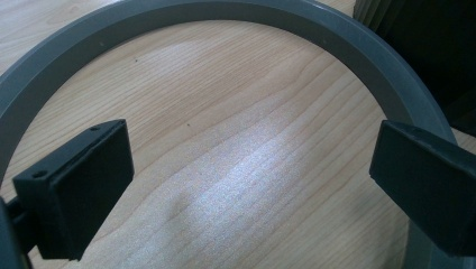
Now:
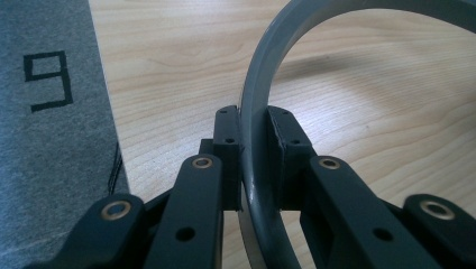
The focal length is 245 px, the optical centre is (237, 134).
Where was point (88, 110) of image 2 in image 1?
hidden
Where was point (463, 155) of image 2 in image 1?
[334, 111]
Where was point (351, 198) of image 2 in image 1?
on the gripper
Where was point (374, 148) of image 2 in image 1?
[200, 149]
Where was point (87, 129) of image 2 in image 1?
hidden
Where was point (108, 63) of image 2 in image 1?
out of view
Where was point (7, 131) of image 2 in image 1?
out of view
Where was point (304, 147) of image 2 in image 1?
on the gripper
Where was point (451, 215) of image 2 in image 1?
on the gripper
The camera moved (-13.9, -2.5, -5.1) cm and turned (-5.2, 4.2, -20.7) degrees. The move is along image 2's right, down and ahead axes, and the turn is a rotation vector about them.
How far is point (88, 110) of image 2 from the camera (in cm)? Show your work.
Same point in image 1: hidden, so can't triangulate
Depth ≈ 78.9 cm
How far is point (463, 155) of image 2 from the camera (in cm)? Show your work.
Same point in image 1: (334, 111)
Lens distortion: small
With the camera's turn undone = (334, 111) rotated by (5.2, -4.2, 20.7) degrees = (320, 122)
Shift in x = 320 - 463 = -143 px
Pixels from centre = 320 - 237 = 83 px
Depth = (focal length × move right - pixels from centre × move ahead) / shift = (245 × (-13.9) - 83 × (-5.1)) / (-143) = (-3405.5 - (-423.3)) / (-143) = -2982.2 / (-143) = 20.9 cm
